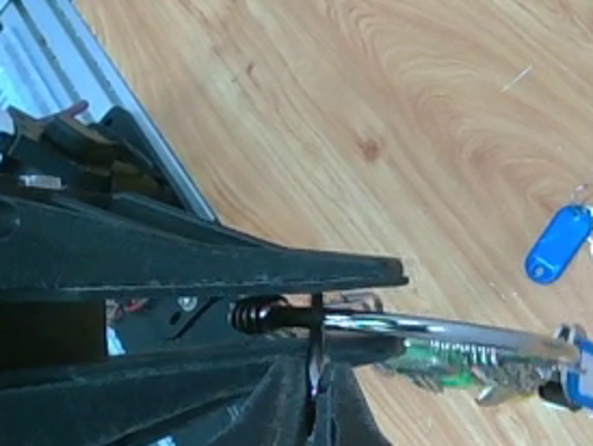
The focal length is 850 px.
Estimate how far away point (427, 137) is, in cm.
53.0
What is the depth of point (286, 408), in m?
0.117
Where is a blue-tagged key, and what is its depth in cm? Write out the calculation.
Pixel: (576, 221)
Edges: (531, 279), (589, 206)
Size in the image = sqrt((589 - 531)**2 + (279 - 206)**2) = 93 px
Actual size ~ 5.1 cm
Distance = focal length * actual size / size in the image = 850 * 5.1 / 93 = 46.6 cm
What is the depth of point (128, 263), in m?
0.155
